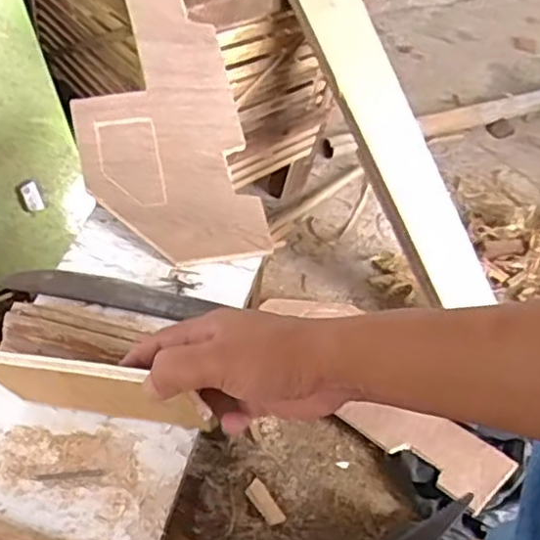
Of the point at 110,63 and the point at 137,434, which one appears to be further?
the point at 110,63

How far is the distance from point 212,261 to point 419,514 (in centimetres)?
42.2

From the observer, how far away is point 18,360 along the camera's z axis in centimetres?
42.1

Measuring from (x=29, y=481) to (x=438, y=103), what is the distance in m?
1.219

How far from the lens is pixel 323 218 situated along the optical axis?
3.777ft

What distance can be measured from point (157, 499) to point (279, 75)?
2.095ft

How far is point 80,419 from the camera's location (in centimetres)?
50.0

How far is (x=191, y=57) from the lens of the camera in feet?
2.359

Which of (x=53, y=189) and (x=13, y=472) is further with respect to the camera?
(x=53, y=189)

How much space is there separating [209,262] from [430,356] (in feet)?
0.987

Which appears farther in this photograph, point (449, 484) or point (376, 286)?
point (376, 286)

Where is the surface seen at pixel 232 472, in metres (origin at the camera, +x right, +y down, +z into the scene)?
(-0.047, 0.250, 0.812)

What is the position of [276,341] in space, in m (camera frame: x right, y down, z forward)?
(0.003, 0.040, 0.371)

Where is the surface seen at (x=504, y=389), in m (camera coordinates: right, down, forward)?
(0.117, 0.062, 0.351)

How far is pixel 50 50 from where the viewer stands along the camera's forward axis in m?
0.981

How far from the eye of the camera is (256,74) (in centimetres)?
91.6

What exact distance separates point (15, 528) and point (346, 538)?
46.2cm

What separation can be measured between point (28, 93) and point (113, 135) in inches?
10.70

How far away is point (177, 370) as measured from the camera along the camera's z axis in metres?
0.372

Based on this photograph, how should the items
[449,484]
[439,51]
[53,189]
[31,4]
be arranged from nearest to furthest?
[449,484]
[53,189]
[31,4]
[439,51]

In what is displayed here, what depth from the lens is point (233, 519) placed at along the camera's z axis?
76.6 cm

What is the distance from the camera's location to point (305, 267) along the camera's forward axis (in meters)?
1.071

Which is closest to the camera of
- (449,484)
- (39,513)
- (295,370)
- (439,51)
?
(295,370)
